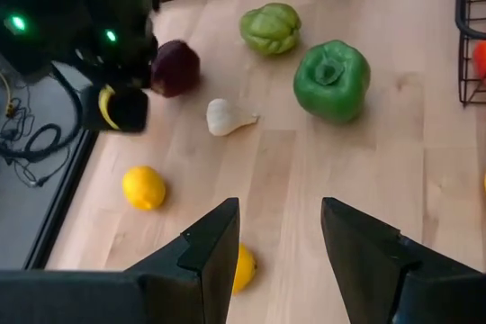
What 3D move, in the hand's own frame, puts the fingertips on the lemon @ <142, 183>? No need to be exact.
Left by 152mm, down by 92mm, forward by 241mm.
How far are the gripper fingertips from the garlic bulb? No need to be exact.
278mm.
